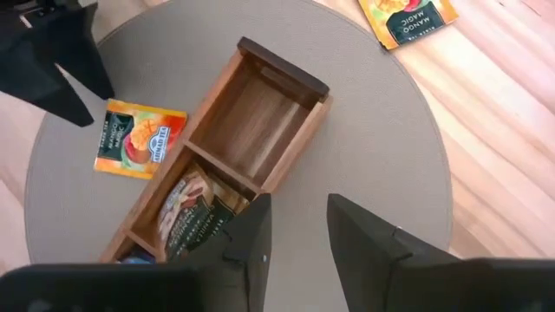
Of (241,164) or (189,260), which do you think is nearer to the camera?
(189,260)

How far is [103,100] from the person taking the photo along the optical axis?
0.26 meters

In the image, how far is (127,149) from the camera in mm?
255

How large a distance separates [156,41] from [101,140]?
0.351 feet

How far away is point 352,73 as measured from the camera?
0.803ft

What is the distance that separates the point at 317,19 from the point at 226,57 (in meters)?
0.09

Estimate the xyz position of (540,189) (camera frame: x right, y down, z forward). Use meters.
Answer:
(0.211, 0.025, 0.221)

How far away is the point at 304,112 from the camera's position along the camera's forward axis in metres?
0.24

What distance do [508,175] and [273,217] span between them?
0.636 ft

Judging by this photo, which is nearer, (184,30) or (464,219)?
(464,219)

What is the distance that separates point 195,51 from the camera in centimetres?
26.1

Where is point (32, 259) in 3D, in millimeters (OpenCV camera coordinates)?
(-226, 95, 260)

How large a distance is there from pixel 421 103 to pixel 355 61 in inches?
2.62

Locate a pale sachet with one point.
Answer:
(187,208)

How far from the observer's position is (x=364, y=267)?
7.3 cm

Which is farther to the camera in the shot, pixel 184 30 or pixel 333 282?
pixel 184 30

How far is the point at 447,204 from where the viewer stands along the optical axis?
8.93 inches

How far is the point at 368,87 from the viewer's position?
24.2cm
